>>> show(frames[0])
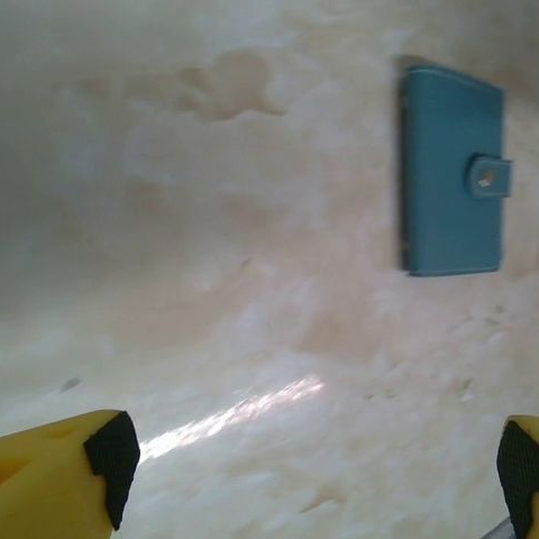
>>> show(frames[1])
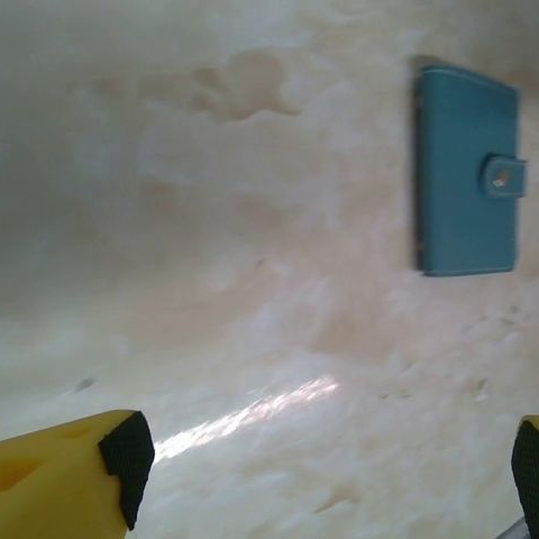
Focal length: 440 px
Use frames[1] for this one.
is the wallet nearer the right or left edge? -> right
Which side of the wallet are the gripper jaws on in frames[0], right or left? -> left
